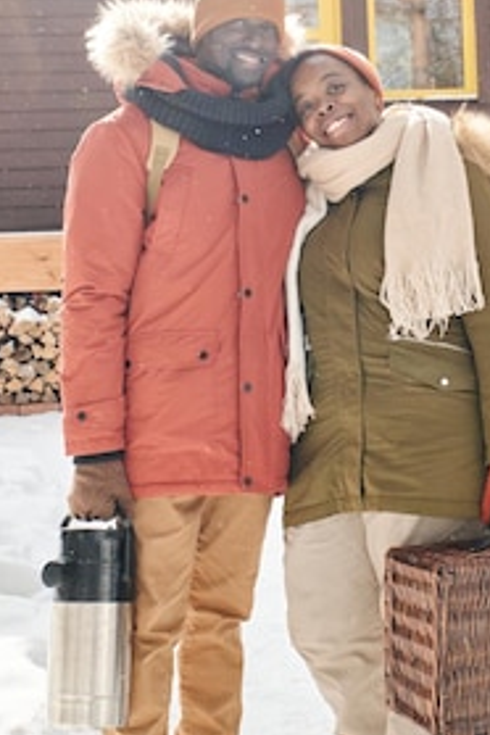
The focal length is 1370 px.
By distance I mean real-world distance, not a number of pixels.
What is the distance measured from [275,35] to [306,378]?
2.47ft

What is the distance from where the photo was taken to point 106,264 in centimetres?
272

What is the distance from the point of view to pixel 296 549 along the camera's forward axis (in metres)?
3.06

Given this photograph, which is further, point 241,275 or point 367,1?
point 367,1

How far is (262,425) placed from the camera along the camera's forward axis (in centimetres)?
285

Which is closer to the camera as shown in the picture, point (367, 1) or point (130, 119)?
point (130, 119)

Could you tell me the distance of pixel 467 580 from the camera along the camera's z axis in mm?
2569

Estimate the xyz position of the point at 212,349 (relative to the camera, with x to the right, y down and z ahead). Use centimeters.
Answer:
(-7, -4, 279)

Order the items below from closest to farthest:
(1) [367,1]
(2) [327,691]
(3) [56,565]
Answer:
(3) [56,565] → (2) [327,691] → (1) [367,1]

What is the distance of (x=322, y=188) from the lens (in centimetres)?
297

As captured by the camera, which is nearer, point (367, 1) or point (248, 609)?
point (248, 609)

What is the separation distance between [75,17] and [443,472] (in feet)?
24.7

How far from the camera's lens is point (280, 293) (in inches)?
115

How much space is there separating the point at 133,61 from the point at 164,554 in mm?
1006

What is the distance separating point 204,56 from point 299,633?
4.21ft

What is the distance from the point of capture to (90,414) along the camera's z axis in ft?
8.82

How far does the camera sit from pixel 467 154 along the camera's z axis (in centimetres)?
300

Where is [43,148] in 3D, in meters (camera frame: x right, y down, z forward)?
(-1.43, -1.55, 9.77)

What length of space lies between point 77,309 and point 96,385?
160 millimetres

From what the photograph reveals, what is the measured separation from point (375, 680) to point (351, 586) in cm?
22

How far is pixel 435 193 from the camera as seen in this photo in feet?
9.51

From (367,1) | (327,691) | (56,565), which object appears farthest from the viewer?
(367,1)

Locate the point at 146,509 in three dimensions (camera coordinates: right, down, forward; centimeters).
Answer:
(-19, 28, 277)
